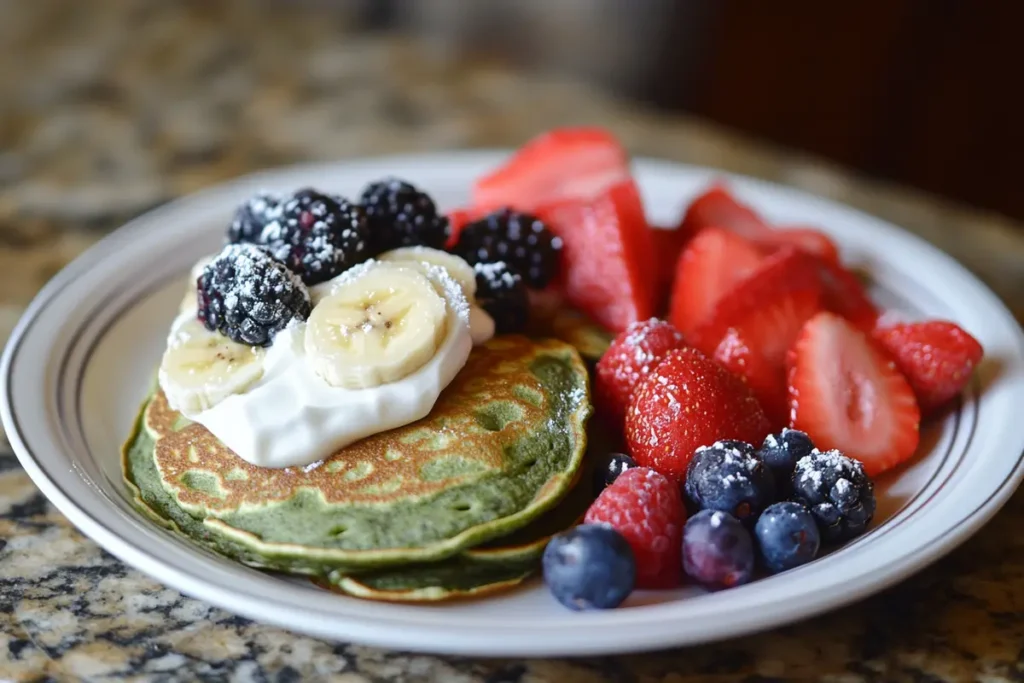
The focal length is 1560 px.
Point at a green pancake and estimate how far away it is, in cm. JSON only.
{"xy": [382, 476], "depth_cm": 31.2}
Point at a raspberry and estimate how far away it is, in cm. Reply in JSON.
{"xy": [645, 523], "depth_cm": 30.1}
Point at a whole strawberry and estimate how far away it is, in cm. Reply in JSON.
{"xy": [689, 412], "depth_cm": 32.5}
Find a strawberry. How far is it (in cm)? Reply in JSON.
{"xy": [764, 325], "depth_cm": 36.5}
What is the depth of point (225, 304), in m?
0.325
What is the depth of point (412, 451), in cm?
31.7
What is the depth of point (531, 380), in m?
0.340
